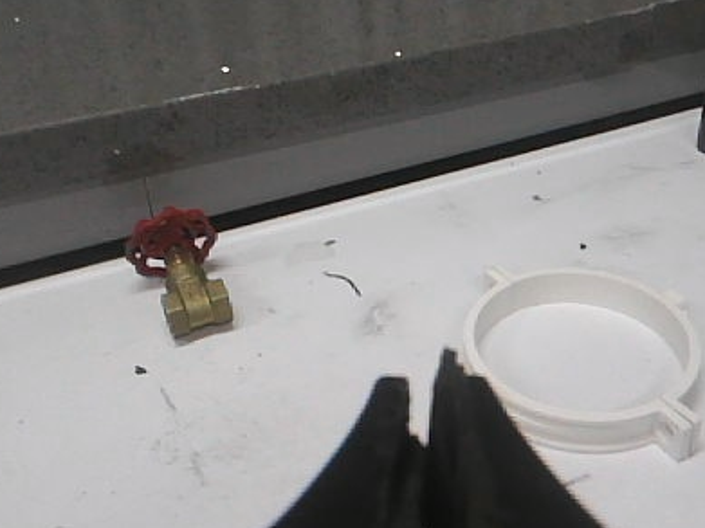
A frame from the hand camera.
Of point (208, 128) and point (22, 29), which sits deeper in the scene? point (22, 29)
What's the length of the vector from point (249, 35) to point (302, 94), in cm? about 8.4 cm
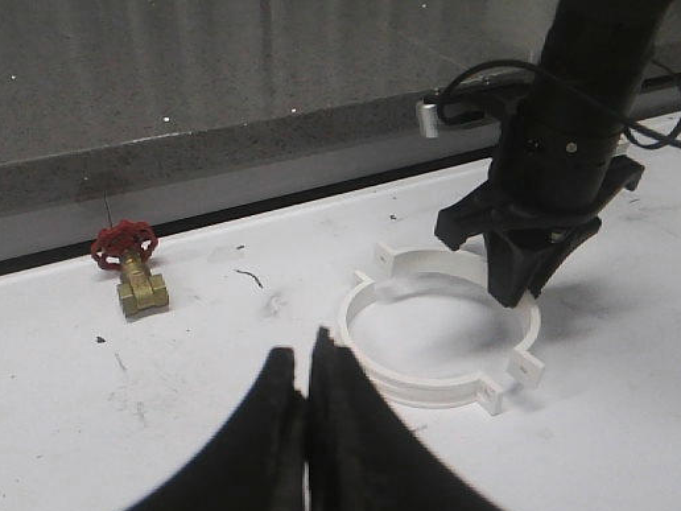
Of point (64, 289) and point (193, 412), which sits deeper in the scene? point (64, 289)
What's the length of the vector from point (193, 412) to point (64, 289), in cm? about 17.6 cm
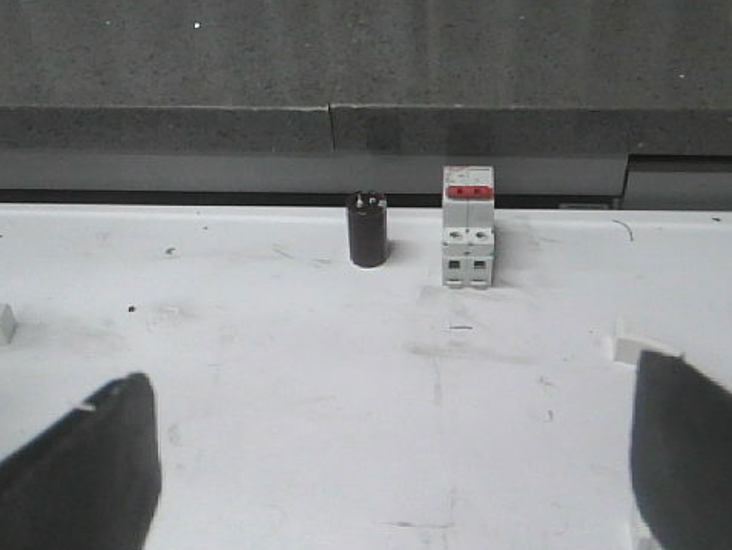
Of point (623, 311) and point (499, 198), which sits deeper in the scene? point (499, 198)
What's the length of the vector from point (154, 42) to point (540, 278), in cm? about 38.9 cm
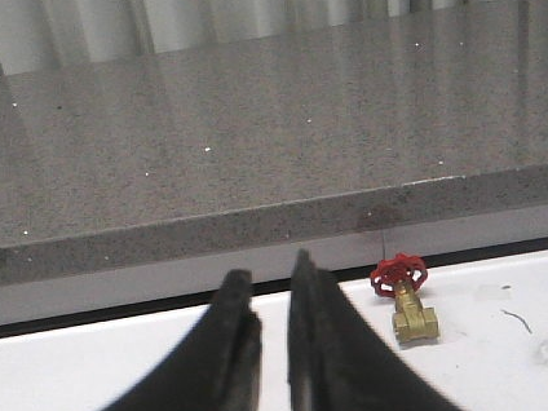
Of point (136, 45) and point (114, 146), which sits deeper in the scene? point (136, 45)
What's the length of the vector from point (114, 146) to point (23, 83), in cm? about 43.5 cm
